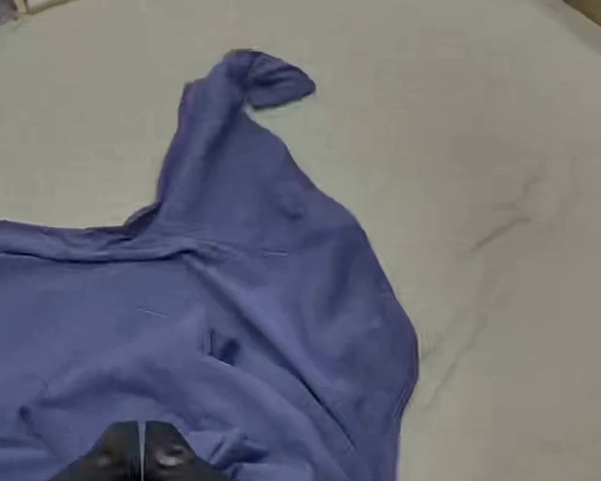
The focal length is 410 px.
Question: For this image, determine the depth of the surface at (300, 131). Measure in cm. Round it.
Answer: 43

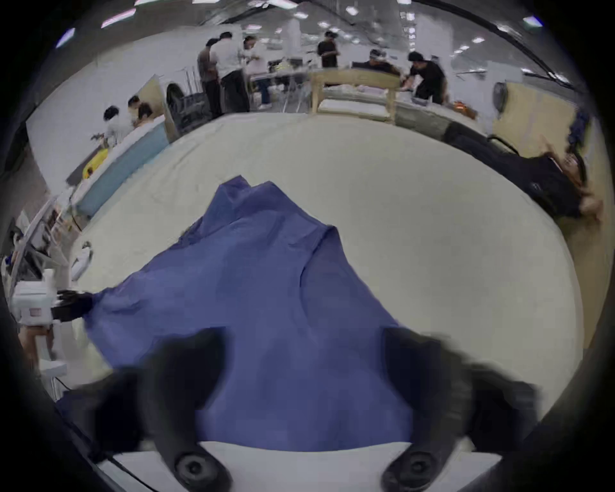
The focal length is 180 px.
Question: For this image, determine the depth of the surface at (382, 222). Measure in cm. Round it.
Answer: 27

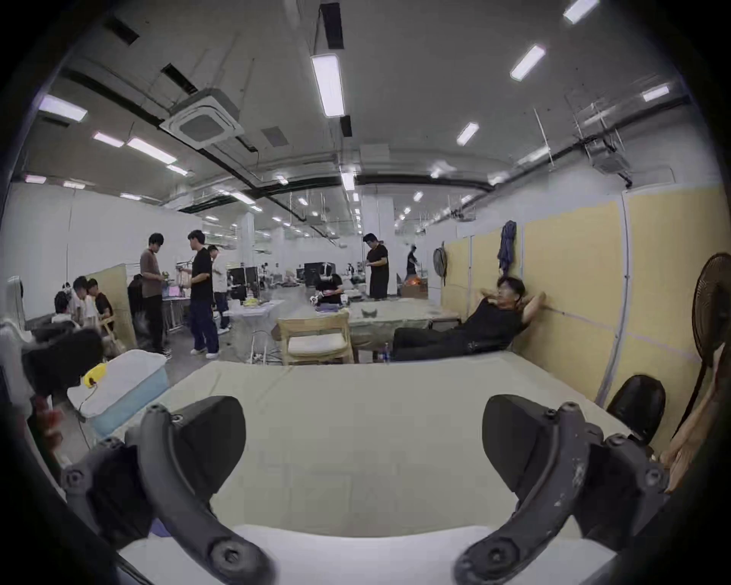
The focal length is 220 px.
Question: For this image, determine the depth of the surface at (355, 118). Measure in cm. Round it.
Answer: 483

